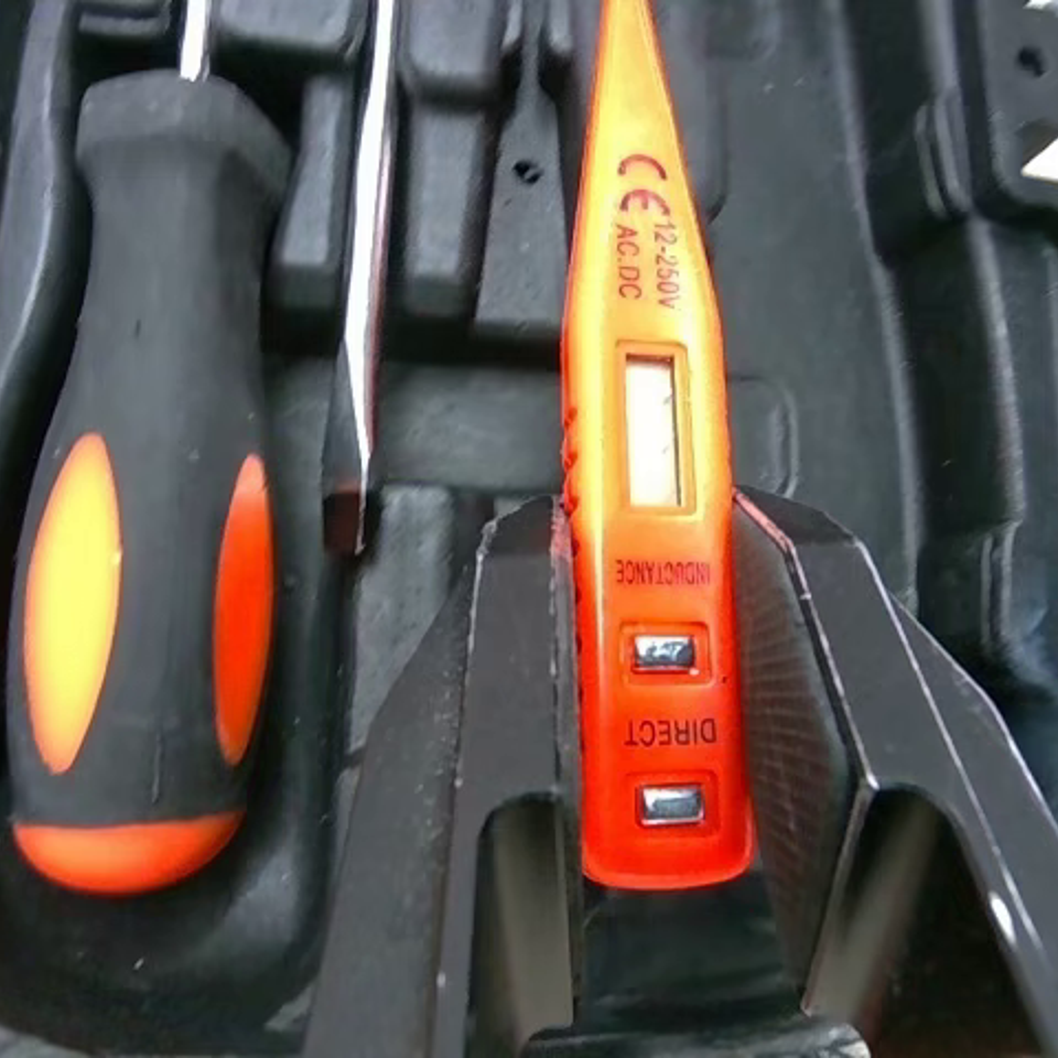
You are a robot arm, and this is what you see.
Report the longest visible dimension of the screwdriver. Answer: 8.9 centimetres
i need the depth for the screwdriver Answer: 8.3 centimetres
